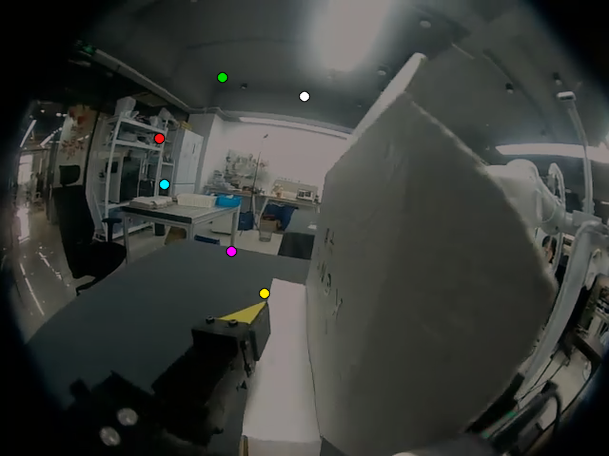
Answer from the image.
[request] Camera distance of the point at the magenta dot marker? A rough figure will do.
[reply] 0.7m.
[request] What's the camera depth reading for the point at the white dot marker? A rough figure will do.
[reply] 3.7m.
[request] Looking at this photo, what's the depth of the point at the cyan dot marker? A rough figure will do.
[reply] 2.7m.
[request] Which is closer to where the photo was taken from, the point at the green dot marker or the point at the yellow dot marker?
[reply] The point at the yellow dot marker.
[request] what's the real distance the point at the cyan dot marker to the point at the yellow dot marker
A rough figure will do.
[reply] 3.5m.
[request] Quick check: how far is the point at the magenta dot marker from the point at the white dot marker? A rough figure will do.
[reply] 4.4m.
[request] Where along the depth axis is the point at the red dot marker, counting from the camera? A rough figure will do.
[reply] 2.3m.
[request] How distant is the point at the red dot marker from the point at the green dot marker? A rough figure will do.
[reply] 1.9m.
